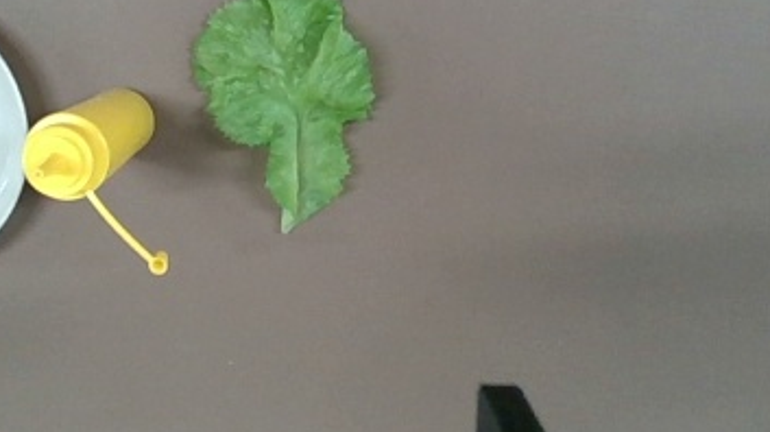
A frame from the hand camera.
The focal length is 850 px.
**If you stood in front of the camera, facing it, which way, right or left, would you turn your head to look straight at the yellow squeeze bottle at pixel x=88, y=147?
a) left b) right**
b) right

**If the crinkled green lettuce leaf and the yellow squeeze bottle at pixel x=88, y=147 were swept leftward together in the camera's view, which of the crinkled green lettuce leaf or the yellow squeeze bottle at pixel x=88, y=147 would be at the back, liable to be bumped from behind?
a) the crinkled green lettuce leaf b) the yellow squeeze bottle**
a) the crinkled green lettuce leaf

